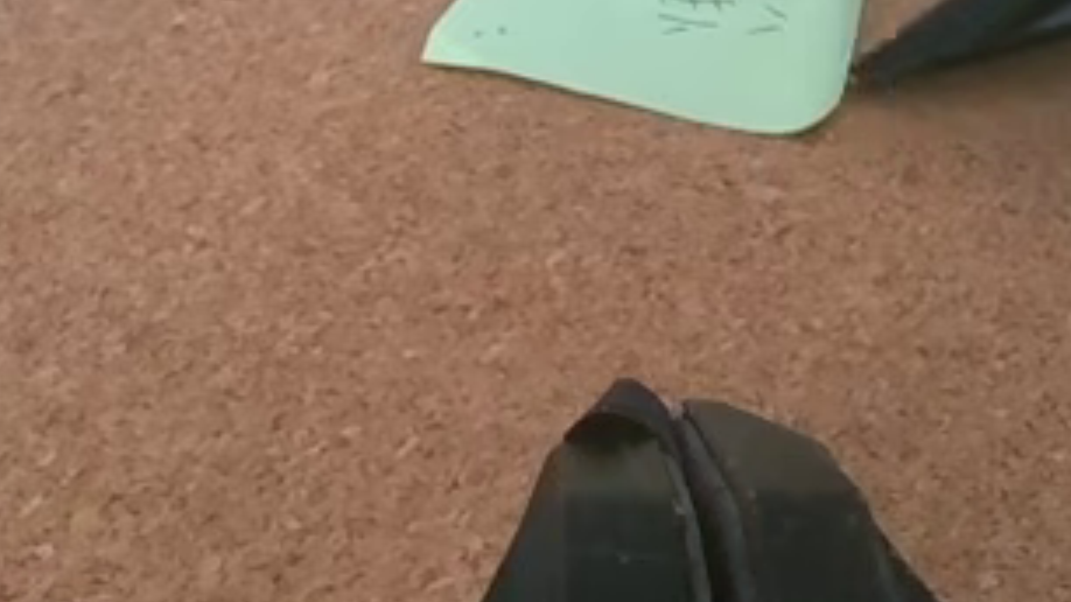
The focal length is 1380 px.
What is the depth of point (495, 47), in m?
0.223
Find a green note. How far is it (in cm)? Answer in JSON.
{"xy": [719, 29], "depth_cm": 22.4}
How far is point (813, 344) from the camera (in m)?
0.177
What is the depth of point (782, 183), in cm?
19.9
